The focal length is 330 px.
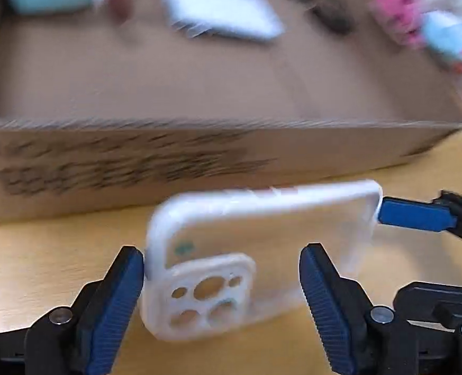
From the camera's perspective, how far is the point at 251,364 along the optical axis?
167mm

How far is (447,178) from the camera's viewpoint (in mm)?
373

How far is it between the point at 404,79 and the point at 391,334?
1.229ft

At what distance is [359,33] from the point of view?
39.5cm

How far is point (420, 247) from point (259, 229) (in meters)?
0.224

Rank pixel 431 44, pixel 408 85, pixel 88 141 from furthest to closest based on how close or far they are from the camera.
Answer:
pixel 431 44
pixel 408 85
pixel 88 141

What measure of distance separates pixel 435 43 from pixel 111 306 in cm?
71.1

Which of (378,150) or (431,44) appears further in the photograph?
(431,44)

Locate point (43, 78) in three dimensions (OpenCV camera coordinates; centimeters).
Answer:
(-12.9, -7.3, 18.7)

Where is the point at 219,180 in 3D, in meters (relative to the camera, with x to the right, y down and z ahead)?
(-0.007, -0.004, 0.181)

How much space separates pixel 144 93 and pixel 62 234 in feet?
0.376

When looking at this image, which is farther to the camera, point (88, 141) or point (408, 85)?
point (408, 85)

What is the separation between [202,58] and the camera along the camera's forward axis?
26.0 centimetres

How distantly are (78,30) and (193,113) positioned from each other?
0.392 ft

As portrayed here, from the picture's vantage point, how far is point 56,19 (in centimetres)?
21.3

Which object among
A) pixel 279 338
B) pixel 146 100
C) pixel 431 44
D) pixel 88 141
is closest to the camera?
pixel 88 141

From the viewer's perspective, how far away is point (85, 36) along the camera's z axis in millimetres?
218

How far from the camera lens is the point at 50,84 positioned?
18.8 centimetres

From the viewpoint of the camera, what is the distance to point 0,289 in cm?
13.0

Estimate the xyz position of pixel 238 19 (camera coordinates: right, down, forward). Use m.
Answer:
(0.008, -0.156, 0.275)

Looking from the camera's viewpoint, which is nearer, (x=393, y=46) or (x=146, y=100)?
(x=146, y=100)

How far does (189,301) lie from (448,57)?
26.92 inches

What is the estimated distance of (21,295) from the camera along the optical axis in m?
0.134
